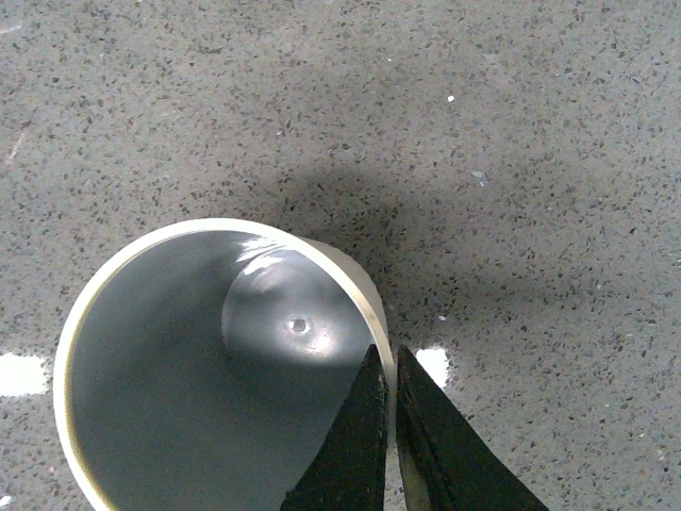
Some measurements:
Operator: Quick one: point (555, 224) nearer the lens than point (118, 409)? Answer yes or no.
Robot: No
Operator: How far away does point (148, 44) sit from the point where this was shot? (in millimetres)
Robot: 193
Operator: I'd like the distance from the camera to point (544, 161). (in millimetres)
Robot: 186
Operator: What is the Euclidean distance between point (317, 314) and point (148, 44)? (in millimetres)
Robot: 146
